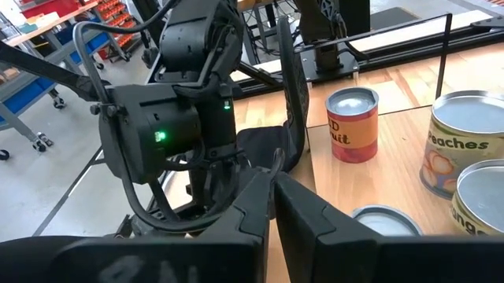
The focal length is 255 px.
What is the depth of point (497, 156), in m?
0.223
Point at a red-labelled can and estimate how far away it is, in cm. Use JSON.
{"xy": [351, 125], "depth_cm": 31.4}
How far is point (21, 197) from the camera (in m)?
2.320
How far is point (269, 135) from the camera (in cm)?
50.2
